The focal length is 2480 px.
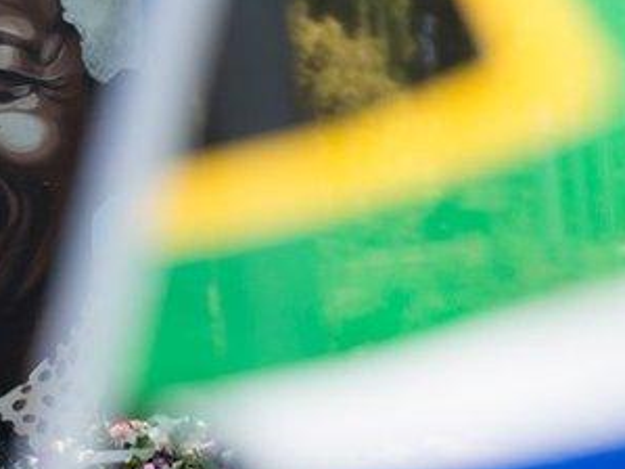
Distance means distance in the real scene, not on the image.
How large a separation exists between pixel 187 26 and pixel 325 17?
18cm

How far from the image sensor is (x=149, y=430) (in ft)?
24.4

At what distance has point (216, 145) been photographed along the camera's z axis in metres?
1.16

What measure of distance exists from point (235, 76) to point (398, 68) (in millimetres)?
78

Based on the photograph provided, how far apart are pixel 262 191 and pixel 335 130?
1.9 inches

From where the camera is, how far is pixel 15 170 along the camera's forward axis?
26.3ft

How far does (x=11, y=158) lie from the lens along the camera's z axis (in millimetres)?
8018

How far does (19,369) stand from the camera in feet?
26.9

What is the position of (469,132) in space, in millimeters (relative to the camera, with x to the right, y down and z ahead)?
(72, -47, 1165)

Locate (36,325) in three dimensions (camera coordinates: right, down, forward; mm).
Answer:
(-922, 304, 8259)

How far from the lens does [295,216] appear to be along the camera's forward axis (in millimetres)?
1159

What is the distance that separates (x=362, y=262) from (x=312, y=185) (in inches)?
1.7

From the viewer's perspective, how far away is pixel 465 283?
1.17 metres

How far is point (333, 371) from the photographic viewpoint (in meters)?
1.16

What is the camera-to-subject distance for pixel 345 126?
3.87 feet

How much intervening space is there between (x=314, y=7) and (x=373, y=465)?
0.22 metres

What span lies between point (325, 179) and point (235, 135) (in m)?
0.05

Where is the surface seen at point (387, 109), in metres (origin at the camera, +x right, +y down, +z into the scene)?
(0.04, -0.06, 1.18)
